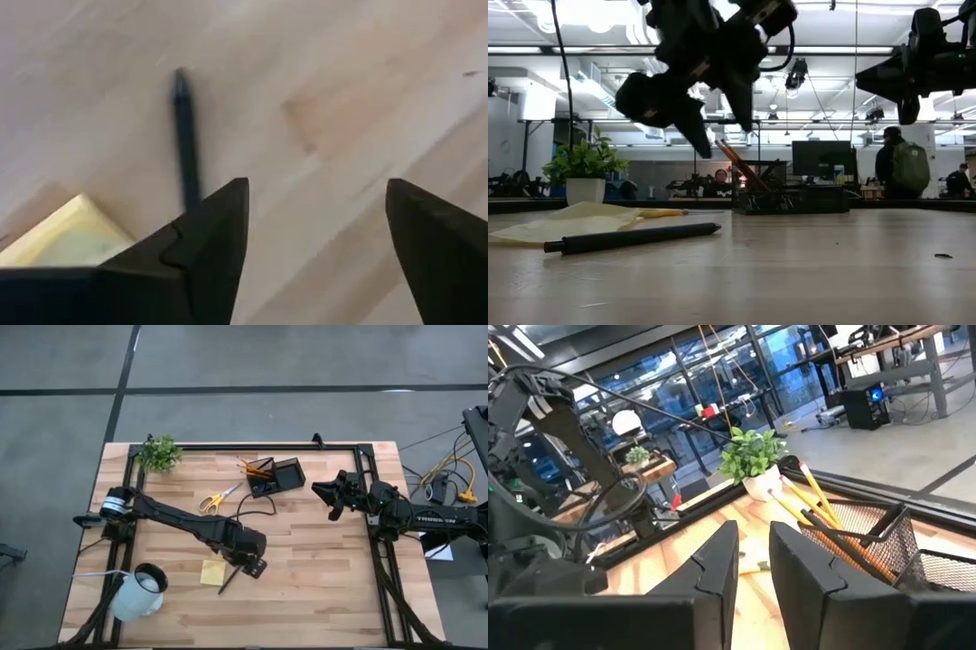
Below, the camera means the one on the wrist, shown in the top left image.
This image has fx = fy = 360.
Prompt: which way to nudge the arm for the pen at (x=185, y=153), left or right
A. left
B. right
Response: A

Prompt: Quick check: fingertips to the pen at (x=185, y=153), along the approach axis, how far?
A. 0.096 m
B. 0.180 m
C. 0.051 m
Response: C

